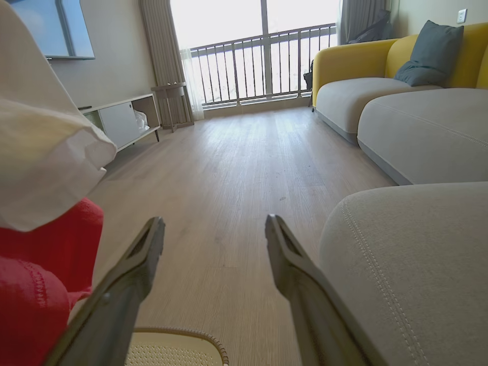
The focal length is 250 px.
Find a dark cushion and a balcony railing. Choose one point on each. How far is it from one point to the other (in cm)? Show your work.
Dark cushion: pixel (428, 67), depth: about 139.0 cm
Balcony railing: pixel (243, 74), depth: about 337.1 cm
Offset across the image: about 113.5 cm
Depth offset = 337.1 - 139.0 = 198.1 cm
Straight-line distance = sqrt(offset across the image^2 + depth offset^2) = sqrt(113.5^2 + 198.1^2) = 228.3 cm
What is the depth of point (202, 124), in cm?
315.0
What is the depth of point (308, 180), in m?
1.318
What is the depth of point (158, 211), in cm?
126.3
